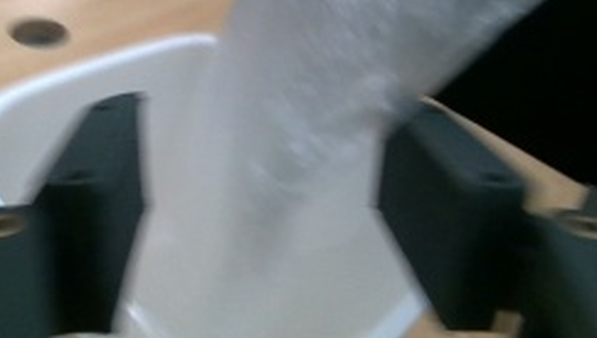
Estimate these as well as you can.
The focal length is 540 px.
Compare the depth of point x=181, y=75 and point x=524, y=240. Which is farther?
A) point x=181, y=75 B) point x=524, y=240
A)
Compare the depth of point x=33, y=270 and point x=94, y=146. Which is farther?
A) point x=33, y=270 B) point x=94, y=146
B)
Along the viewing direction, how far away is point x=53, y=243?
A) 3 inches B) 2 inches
A)
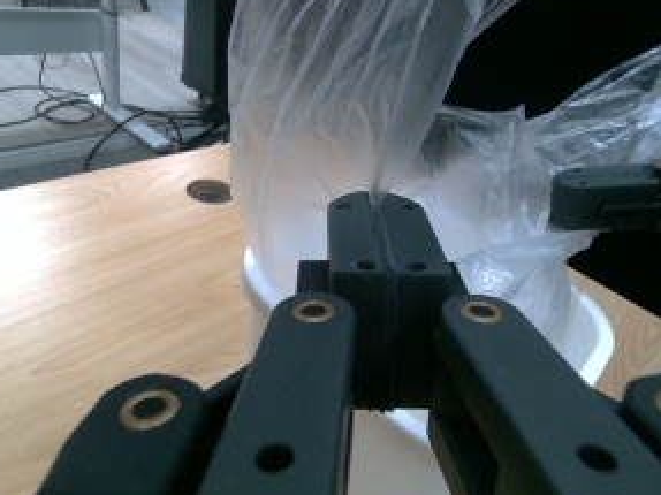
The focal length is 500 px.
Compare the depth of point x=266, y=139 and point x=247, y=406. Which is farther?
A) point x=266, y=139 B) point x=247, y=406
A)
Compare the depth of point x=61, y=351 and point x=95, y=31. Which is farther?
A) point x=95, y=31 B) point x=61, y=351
A)
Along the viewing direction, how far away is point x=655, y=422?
2 inches
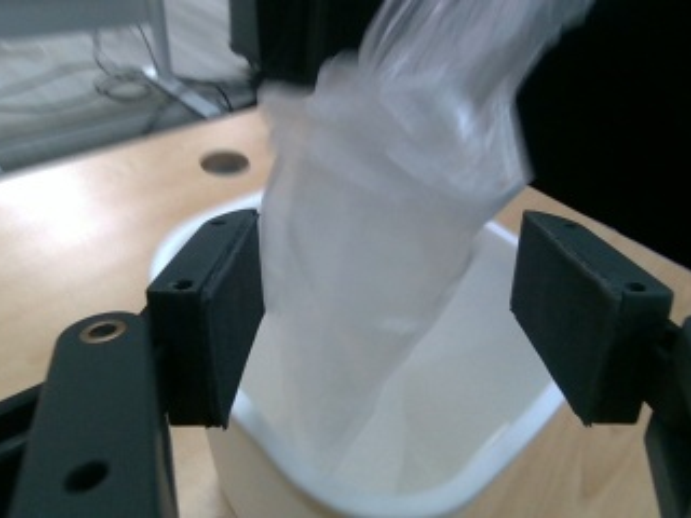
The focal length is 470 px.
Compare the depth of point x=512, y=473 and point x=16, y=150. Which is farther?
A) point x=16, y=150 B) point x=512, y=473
A)
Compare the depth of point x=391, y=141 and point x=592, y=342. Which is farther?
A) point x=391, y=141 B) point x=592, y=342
A)
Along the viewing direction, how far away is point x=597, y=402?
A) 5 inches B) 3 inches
B)
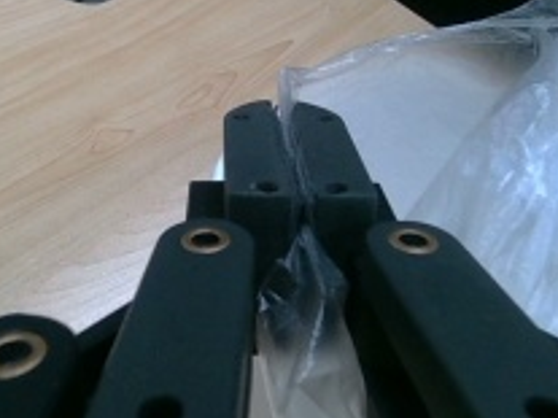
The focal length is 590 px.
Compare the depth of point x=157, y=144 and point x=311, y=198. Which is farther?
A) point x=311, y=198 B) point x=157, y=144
B)
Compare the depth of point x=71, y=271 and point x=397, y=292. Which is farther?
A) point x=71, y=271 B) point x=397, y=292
A)
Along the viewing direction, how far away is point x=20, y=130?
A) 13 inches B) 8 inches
A)
